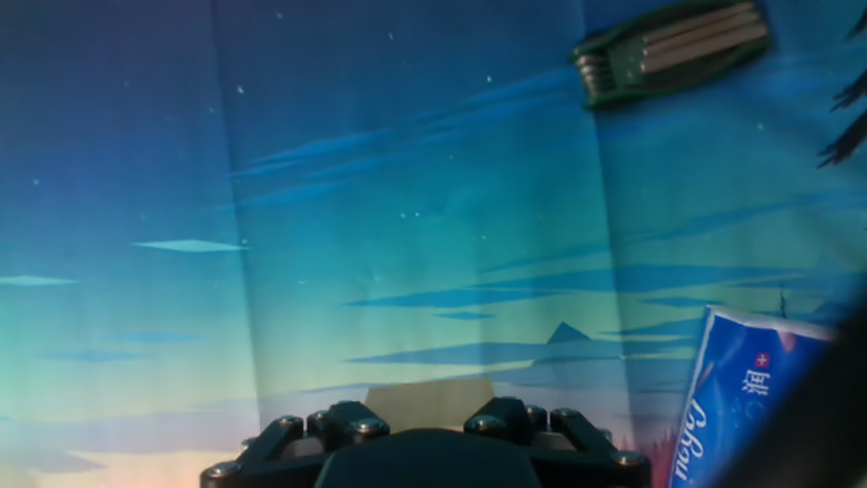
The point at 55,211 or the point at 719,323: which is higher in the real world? point at 719,323
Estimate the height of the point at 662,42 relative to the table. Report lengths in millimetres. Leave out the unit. 15
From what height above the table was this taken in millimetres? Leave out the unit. 359
